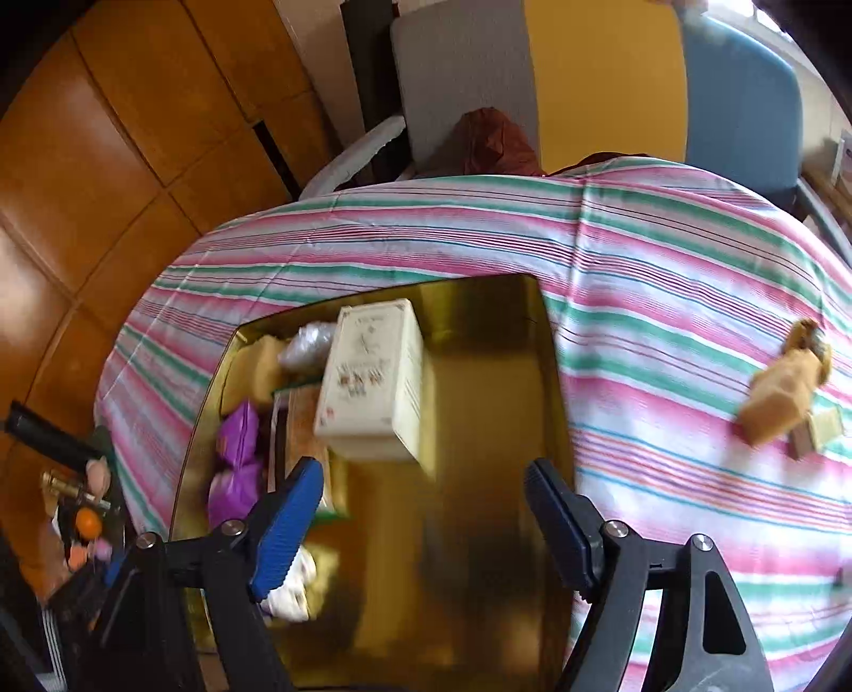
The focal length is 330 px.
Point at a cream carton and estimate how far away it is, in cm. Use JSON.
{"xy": [373, 393], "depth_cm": 18.3}
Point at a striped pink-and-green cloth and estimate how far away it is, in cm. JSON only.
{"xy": [665, 298], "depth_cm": 22.5}
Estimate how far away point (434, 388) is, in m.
0.24
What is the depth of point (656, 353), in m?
0.20
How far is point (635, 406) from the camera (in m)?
0.19
